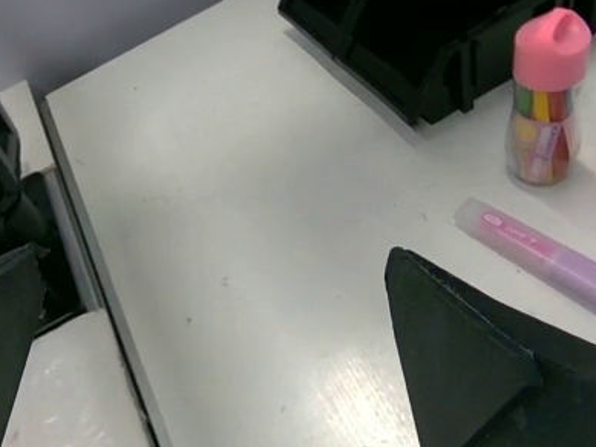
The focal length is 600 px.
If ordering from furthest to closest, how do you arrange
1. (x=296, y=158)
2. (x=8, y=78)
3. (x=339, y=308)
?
(x=8, y=78) > (x=296, y=158) > (x=339, y=308)

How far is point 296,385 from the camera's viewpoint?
1.327 feet

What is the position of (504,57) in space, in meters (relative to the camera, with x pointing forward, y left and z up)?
(0.502, -0.168, 0.137)

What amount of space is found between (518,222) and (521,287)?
0.045 metres

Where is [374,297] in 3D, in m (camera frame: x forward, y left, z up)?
(0.432, -0.052, -0.051)

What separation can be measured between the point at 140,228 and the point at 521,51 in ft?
1.095

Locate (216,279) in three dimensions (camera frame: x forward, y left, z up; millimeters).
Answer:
(473, 64, -44)

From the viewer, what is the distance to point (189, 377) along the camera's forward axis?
0.426m

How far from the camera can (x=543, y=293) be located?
1.336 ft

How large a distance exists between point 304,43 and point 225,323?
0.333 m

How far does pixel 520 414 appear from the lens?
8.5cm

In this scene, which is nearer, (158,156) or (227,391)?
(227,391)

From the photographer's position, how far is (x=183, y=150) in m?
0.575

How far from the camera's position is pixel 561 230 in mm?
432

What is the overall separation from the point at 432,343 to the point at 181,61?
61.2cm

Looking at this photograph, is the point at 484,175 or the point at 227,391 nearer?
the point at 227,391

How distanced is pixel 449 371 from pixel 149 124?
553 mm

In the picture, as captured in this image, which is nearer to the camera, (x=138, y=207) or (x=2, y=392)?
(x=2, y=392)

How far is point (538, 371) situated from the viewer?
0.267 ft

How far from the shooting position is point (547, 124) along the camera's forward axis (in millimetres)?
411

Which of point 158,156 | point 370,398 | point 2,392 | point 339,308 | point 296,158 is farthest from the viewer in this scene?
point 158,156

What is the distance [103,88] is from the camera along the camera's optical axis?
68.0 centimetres

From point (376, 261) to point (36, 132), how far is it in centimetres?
41.9
